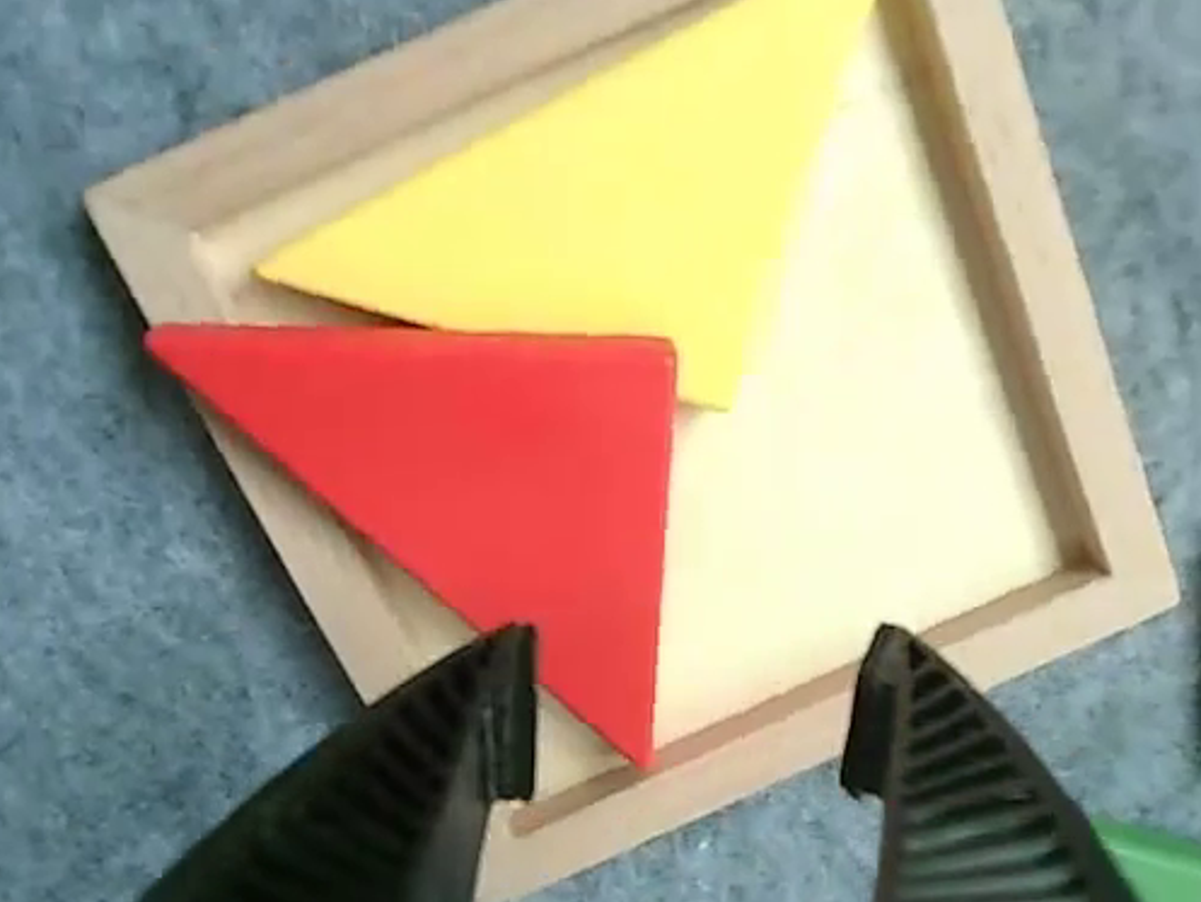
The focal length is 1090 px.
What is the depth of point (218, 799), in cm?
17.5
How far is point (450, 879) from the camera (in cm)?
9.8
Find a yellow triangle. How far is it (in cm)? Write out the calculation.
Pixel: (612, 211)
Edges: (570, 84), (740, 382)
Apparent span = sqrt((740 - 570)^2 + (382 - 84)^2) = 343 px
Physical span: about 4.7 cm
Depth = focal length * physical span / apparent span = 1090 * 4.7 / 343 = 14.9 cm
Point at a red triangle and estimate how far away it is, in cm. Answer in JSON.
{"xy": [494, 480], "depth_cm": 15.0}
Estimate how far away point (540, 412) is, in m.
0.146
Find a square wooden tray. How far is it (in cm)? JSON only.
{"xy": [1035, 211], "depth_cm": 15.4}
